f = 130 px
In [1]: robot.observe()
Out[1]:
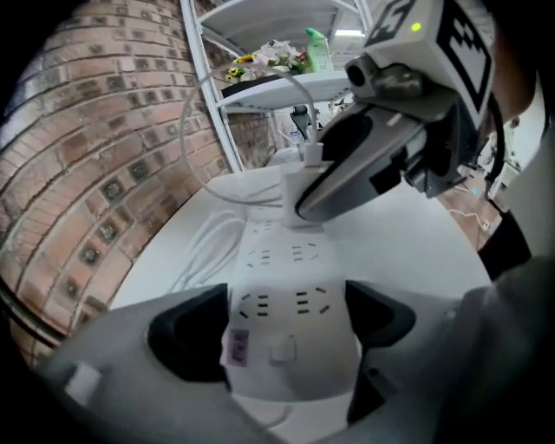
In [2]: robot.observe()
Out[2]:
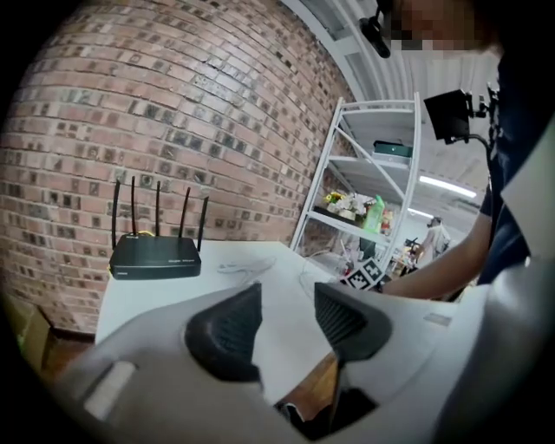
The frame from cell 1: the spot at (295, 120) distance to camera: 145 cm.
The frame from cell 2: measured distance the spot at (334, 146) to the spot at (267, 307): 116 cm.
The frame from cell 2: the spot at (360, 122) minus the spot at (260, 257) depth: 22 cm.
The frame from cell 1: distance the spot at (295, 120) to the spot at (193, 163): 162 cm.
